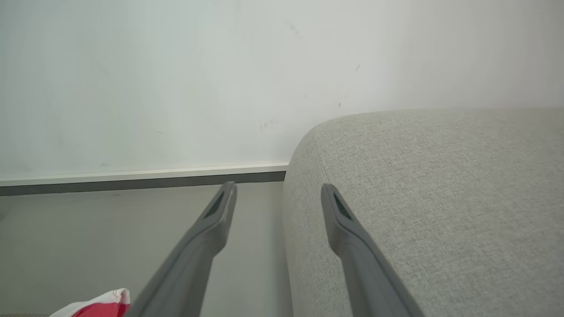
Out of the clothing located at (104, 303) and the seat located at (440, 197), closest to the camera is the seat.
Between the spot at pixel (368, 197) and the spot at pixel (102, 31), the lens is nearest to the spot at pixel (368, 197).
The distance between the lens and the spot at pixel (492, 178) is 180 mm.
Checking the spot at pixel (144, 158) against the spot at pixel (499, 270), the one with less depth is the spot at pixel (499, 270).
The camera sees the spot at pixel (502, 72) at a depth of 531 mm.
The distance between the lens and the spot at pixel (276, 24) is 441 mm.
